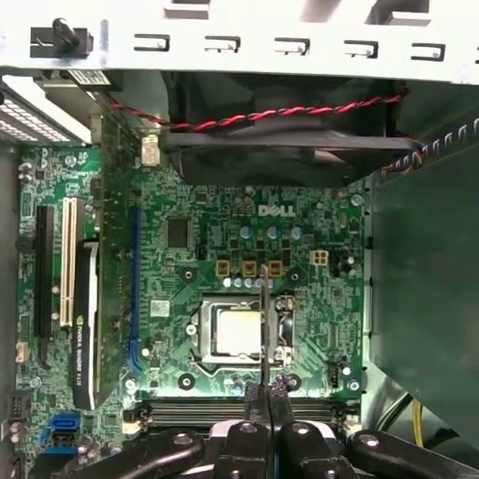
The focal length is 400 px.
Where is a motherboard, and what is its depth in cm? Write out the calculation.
Position in the image: (146, 268)
Edges: (18, 299), (362, 303)
Span in pixels = sqrt((362 - 18)^2 + (303 - 299)^2) = 344 px
True span: about 24.3 cm
Distance from the camera = focal length * true span / span in pixels = 400 * 24.3 / 344 = 28.3 cm
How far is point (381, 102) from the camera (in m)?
0.138
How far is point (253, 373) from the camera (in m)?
0.278
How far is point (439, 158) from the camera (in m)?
0.196
